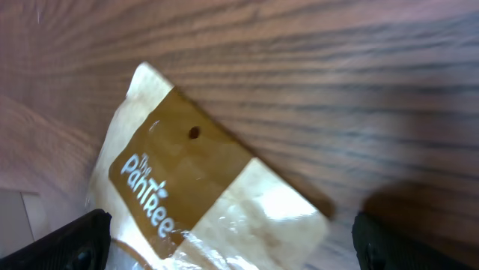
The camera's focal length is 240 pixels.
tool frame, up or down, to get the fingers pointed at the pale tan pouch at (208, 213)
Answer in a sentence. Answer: Go down.
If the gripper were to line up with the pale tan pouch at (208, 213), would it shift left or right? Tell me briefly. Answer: The pale tan pouch at (208, 213)? left.
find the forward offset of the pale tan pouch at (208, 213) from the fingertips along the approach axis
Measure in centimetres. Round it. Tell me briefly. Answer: Still 3 cm.
